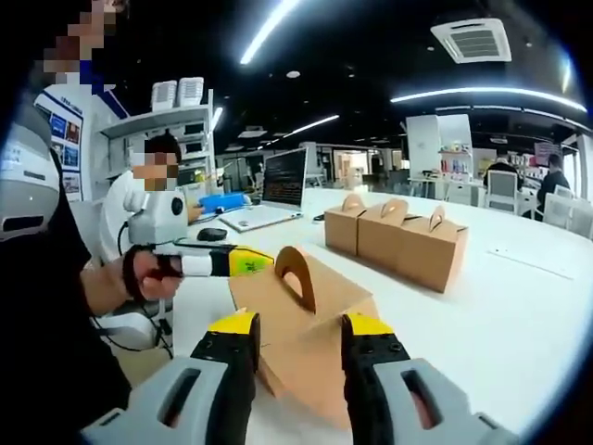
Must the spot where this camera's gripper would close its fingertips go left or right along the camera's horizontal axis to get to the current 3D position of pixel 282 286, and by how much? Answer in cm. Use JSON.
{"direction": "left", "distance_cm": 2.6}

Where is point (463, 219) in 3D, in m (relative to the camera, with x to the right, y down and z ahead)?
(0.606, -0.019, 0.534)

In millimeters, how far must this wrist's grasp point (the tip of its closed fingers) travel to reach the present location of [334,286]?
26

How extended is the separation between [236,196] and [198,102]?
159.6cm

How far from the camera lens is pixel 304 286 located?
5.35 inches

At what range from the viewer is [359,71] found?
2.42m

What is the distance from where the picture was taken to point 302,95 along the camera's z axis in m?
3.47

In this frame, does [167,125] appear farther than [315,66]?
No

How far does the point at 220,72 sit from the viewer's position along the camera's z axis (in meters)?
2.22

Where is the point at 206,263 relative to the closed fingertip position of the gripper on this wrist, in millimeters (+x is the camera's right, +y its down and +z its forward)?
(-101, -17, 43)

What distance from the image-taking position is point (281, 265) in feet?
0.54

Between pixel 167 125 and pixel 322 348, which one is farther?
pixel 167 125

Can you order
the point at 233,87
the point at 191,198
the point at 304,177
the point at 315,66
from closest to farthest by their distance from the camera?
the point at 304,177 → the point at 191,198 → the point at 315,66 → the point at 233,87

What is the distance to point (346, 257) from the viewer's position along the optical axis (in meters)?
0.39

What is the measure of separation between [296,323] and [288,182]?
28.82 inches

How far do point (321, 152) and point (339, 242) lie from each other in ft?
17.37

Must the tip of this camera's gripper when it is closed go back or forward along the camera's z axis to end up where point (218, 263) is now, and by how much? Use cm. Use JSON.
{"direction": "forward", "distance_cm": 5.1}

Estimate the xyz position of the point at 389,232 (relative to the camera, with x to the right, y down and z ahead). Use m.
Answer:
(0.151, 0.013, 0.304)

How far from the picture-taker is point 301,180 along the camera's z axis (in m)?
0.73

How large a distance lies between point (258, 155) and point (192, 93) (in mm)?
3833

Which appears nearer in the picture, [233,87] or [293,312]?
[293,312]

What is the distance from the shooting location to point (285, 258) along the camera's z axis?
15.9 centimetres

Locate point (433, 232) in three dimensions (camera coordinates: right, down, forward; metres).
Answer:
(0.198, 0.012, 0.242)

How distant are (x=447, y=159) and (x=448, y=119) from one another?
0.92 meters

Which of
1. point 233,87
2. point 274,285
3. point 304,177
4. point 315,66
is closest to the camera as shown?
point 274,285

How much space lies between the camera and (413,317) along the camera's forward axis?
0.643 feet

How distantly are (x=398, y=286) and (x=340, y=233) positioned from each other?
0.586ft
